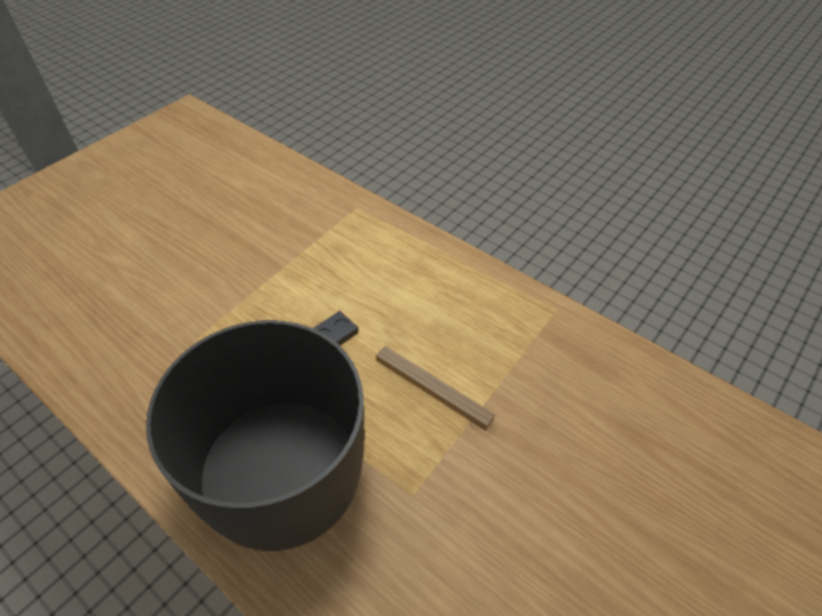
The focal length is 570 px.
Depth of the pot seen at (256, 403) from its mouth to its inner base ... 16.4 cm
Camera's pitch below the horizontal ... 49°
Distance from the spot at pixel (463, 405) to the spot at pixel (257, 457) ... 28.2 cm
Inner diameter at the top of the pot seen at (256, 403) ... 21.8 cm
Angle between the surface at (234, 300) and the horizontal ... 0°
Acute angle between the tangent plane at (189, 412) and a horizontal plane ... 87°
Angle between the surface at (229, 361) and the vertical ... 1°
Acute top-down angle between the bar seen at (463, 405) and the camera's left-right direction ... 36°
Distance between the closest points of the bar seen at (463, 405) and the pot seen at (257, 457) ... 10.4 cm
